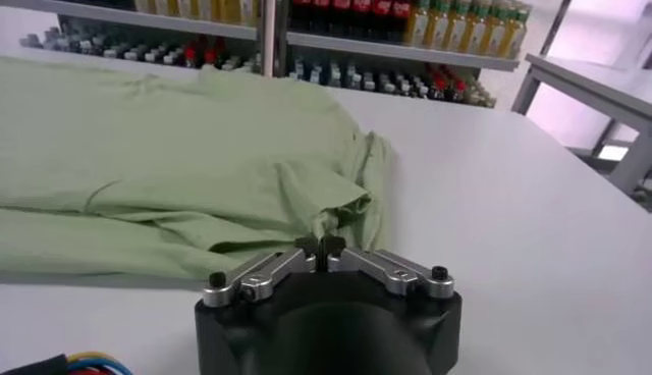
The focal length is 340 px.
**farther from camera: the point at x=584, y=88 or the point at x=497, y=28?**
the point at x=497, y=28

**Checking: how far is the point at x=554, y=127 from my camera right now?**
2.188 meters

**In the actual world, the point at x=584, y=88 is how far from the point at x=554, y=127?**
1.495 meters

